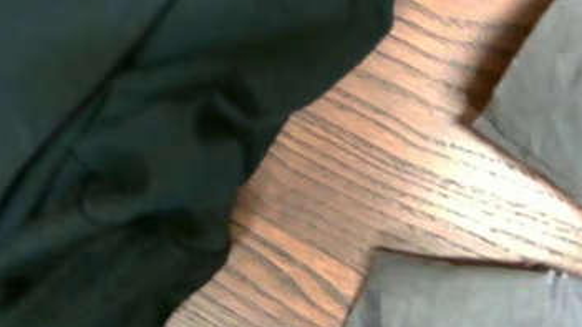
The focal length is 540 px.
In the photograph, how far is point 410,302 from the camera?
180 millimetres

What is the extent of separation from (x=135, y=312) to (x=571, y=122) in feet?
0.499

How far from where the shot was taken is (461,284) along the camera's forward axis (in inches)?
7.01

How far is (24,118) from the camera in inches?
6.61

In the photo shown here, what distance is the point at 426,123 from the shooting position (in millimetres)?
178

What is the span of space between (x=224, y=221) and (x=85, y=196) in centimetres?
4.1

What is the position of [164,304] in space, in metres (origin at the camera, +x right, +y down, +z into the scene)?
(-0.040, 0.045, 0.174)

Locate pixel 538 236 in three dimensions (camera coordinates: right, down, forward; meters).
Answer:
(0.082, 0.024, 0.175)

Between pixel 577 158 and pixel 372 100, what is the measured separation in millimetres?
70

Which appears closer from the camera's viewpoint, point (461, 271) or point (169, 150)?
point (169, 150)

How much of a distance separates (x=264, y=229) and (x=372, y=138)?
48 millimetres

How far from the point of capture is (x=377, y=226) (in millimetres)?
181

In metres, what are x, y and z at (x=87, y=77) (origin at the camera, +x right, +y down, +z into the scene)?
(-0.062, -0.026, 0.167)

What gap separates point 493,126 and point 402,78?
3.4cm

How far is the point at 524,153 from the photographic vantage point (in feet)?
0.572

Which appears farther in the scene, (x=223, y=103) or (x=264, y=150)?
(x=264, y=150)

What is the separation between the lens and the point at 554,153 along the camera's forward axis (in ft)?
0.568

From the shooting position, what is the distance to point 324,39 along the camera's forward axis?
17.2 centimetres

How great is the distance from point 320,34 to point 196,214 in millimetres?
69

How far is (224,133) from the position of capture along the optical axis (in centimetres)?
15.3

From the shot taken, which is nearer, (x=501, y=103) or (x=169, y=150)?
(x=169, y=150)
